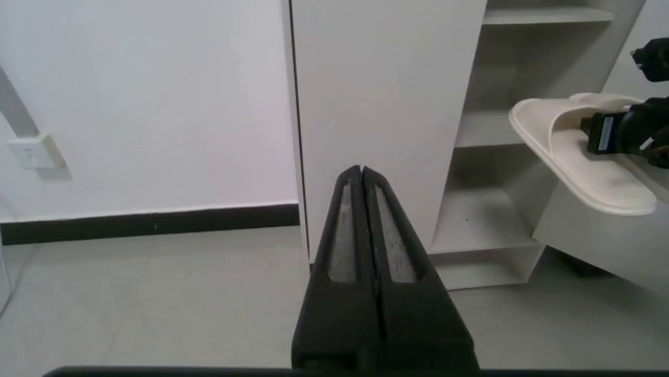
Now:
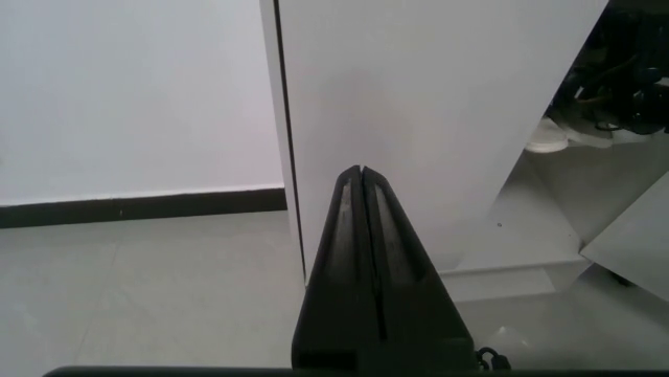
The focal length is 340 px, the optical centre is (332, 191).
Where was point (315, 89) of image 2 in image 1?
[318, 94]
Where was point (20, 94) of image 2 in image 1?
[100, 127]
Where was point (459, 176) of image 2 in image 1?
[414, 158]
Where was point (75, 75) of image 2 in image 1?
[142, 112]
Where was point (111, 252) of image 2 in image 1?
[145, 259]
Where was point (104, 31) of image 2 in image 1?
[169, 81]
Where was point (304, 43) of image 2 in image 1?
[313, 66]
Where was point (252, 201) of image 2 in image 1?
[264, 216]
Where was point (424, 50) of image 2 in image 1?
[379, 70]
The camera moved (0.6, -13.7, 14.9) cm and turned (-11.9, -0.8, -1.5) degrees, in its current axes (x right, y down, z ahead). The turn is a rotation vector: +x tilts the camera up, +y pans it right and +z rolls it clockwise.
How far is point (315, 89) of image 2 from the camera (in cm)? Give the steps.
Match in image 1: (318, 94)
Lens distortion: small
With the camera's turn undone = (318, 94) rotated by (11.9, 0.8, 1.5) degrees = (326, 11)
Parallax in y = 11 - 89 = -78 px
Pixels from centre = 11 - 191 = -180 px
Depth = (focal length * move down - pixels from centre * move ahead) / parallax = (340 * (-13.7) - (-180) * 14.9) / (-78) = (-4658 - (-2682)) / (-78) = -1976 / (-78) = 25.3 cm
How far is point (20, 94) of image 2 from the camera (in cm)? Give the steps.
Match in image 1: (100, 127)
Lens distortion: small
With the camera's turn undone = (100, 127) rotated by (11.9, 0.8, 1.5) degrees = (95, 44)
Parallax in x = 95 - 20 = 75 px
Pixels from centre = 95 - 332 = -237 px
Depth = (focal length * move right - pixels from centre * move ahead) / parallax = (340 * 0.6 - (-237) * 14.9) / 75 = (204 - (-3531.3)) / 75 = 3735.3 / 75 = 49.8 cm
